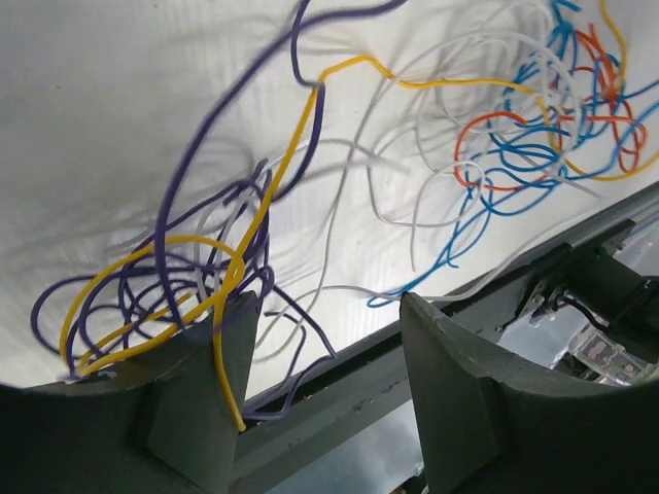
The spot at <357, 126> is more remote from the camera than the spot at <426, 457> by 2 inches.
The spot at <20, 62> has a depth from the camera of 4 inches.
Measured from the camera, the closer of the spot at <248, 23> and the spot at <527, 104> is the spot at <248, 23>.
